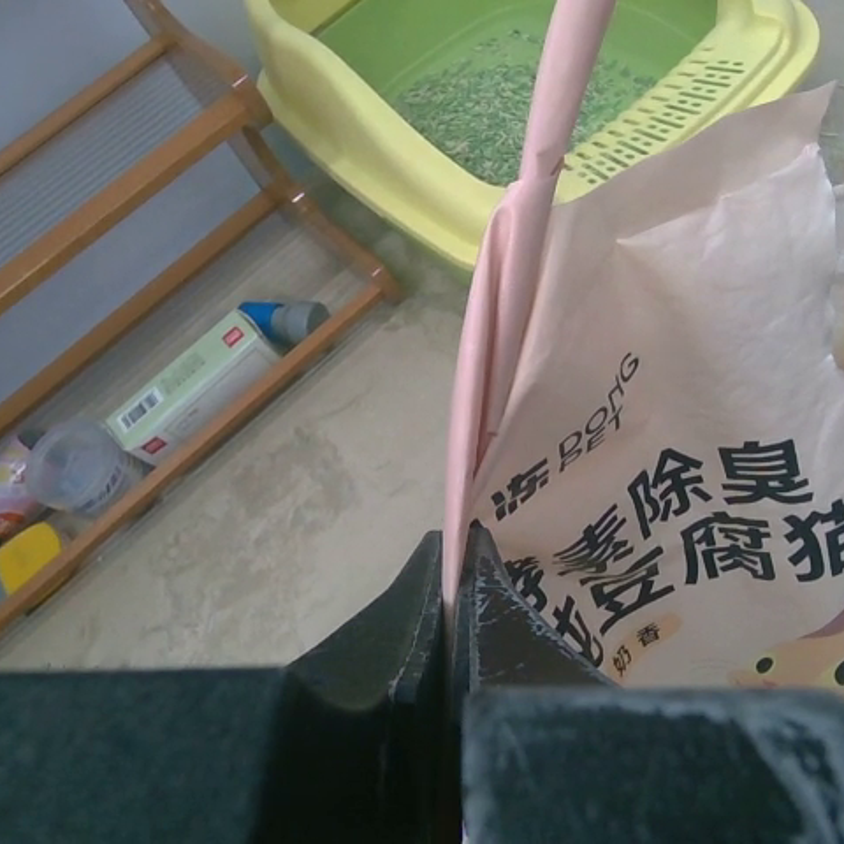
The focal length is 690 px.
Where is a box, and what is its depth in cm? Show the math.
Location: (215, 370)
Endpoints: (125, 447), (257, 334)
Size in the image = √((257 - 125)² + (447 - 334)²) = 174 px
True size ≈ 11.0 cm
Distance = focal length × true size / size in the image = 690 × 11.0 / 174 = 43.6 cm
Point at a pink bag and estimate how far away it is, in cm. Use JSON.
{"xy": [684, 350], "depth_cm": 15.5}
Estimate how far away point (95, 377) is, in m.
0.54
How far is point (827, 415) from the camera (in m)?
0.16
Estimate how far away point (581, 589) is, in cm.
18.3
